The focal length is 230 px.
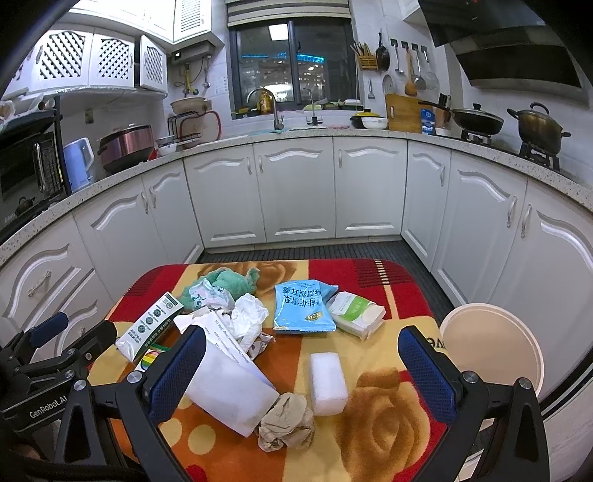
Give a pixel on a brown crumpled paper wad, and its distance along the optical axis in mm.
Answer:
[285,422], 160 mm

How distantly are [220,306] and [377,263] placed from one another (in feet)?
0.957

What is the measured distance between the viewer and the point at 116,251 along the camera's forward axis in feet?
2.166

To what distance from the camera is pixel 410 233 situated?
132.5 cm

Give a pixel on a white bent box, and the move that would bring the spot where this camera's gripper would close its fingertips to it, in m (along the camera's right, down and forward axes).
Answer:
(229,386), offset (-0.062, 0.073, 0.047)

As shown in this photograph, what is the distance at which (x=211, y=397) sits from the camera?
16.7cm

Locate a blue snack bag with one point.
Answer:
[301,303]

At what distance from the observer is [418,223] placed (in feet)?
3.891

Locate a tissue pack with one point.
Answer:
(356, 311)

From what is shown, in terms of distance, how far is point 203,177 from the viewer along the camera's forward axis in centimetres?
125.7

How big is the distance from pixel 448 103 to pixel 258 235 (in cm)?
163.8

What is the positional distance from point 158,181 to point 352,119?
132.7 cm

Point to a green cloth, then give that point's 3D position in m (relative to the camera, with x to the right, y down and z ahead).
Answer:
[229,280], at (-0.102, 0.026, 0.332)

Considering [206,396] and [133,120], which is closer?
[206,396]

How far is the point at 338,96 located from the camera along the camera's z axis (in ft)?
4.980

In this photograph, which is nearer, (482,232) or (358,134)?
(482,232)

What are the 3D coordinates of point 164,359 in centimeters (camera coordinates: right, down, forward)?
(-5.3, 3.8, 7.4)

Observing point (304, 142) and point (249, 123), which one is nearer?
point (304, 142)

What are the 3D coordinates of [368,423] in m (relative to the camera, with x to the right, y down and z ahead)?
(0.071, 0.162, 0.181)

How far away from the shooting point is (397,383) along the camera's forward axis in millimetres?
214

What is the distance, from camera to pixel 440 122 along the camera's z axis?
3.672ft

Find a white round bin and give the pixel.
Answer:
[493, 348]

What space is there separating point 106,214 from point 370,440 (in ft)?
3.121
